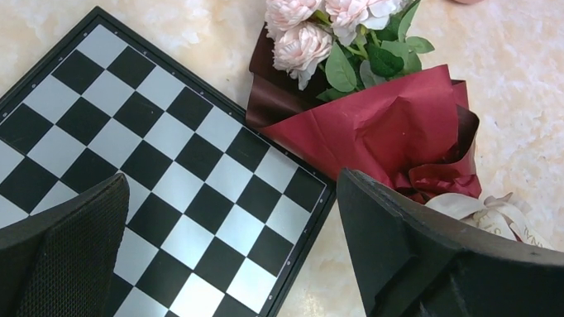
After rotating the picture a whole turn, is the cream woven ribbon located at (495, 215) on the right or left of the bouquet located at (371, 116)?
right
If the cream woven ribbon located at (495, 215) were slid straight up to the top edge of the photo, would it still be in the left half?
no
If the camera were rotated 180 degrees about its viewing axis, would the bouquet located at (371, 116) appear to the right of the gripper?
no
